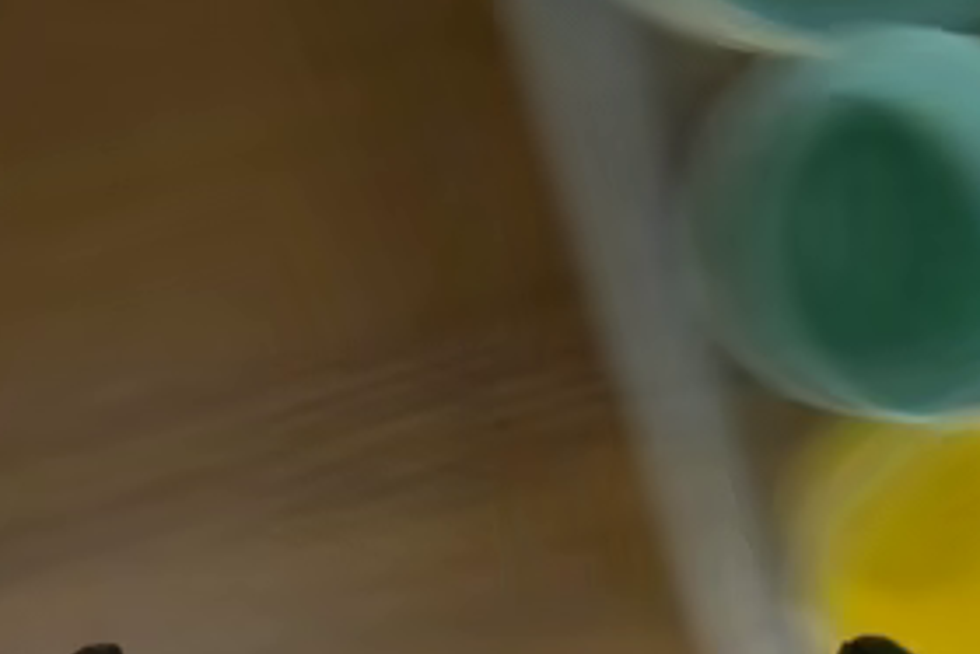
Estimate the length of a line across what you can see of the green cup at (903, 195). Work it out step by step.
Real size ≈ 8.3 cm
Edges: (903, 29), (903, 414)
Size in pixels = 414 − 29 = 385 px
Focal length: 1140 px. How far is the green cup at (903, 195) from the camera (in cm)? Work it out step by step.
Distance = focal length × real size / size in pixels = 1140 × 8.3 / 385 = 24.6 cm
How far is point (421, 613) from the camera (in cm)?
33.2
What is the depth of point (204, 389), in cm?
33.5
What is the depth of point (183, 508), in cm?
33.8
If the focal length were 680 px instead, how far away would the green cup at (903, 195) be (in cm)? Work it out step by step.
Distance = focal length × real size / size in pixels = 680 × 8.3 / 385 = 14.7 cm
